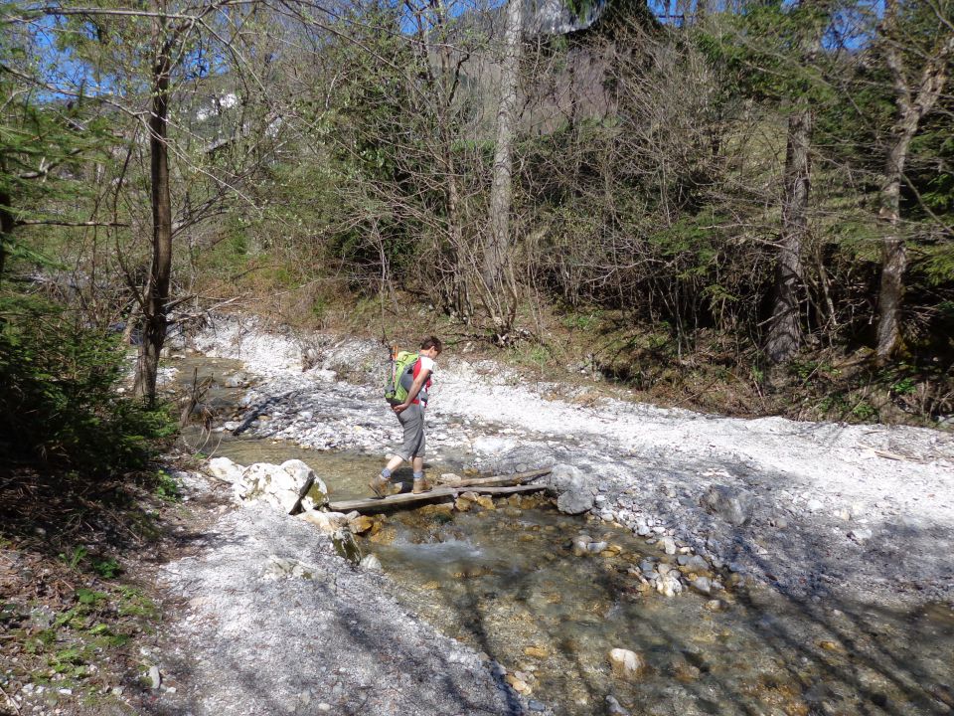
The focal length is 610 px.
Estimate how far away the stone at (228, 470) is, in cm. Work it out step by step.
Edge pixels: (207, 463), (242, 476)
Real size ≈ 38.1 cm
Size in pixels = √((242 − 207)² + (476 − 463)²) = 37 px
Depth = focal length × real size / size in pixels = 610 × 38.1 / 37 = 628.1 cm
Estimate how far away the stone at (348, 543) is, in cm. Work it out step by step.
Edge pixels: (340, 527), (358, 564)
Real size ≈ 37.9 cm
Size in pixels = √((358 − 340)² + (564 − 527)²) = 41 px
Depth = focal length × real size / size in pixels = 610 × 37.9 / 41 = 563.9 cm
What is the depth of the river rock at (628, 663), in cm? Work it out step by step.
Edge pixels: (609, 661), (643, 662)
Real size ≈ 25.1 cm
Size in pixels = √((643 − 609)² + (662 − 661)²) = 34 px
Depth = focal length × real size / size in pixels = 610 × 25.1 / 34 = 450.3 cm
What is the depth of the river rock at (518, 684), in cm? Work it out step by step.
Edge pixels: (506, 677), (532, 693)
Real size ≈ 21.3 cm
Size in pixels = √((532 − 506)² + (693 − 677)²) = 31 px
Depth = focal length × real size / size in pixels = 610 × 21.3 / 31 = 419.1 cm
